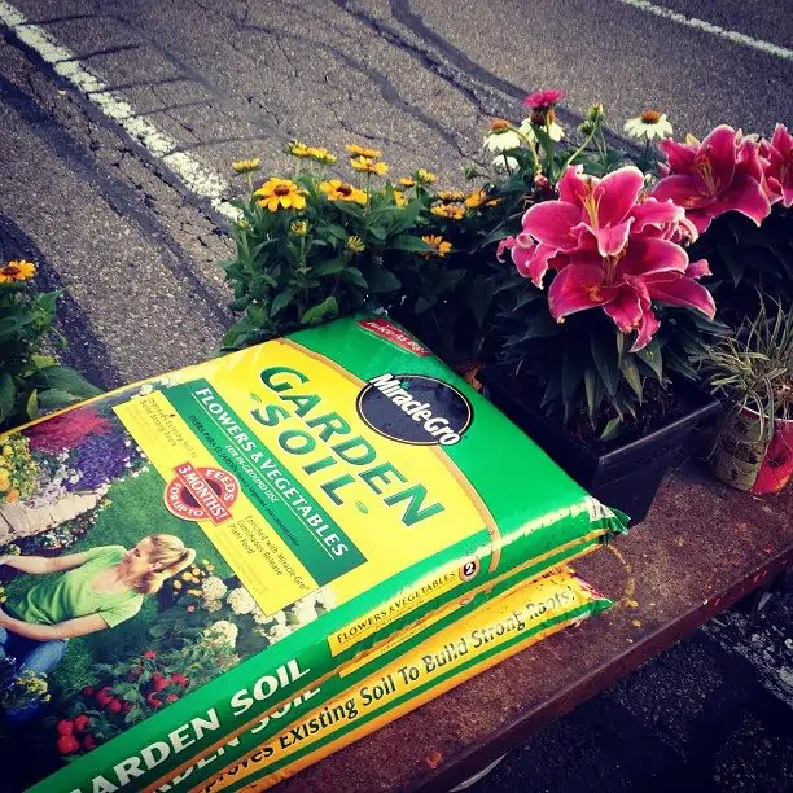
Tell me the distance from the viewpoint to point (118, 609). 4 feet
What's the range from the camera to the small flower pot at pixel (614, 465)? 5 feet
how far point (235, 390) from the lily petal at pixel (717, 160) 2 feet
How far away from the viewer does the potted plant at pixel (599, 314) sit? 4 feet
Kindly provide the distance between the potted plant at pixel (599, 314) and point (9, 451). 2 feet
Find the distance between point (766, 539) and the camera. 5 feet
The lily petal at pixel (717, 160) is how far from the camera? 5 feet
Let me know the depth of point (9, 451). 4 feet
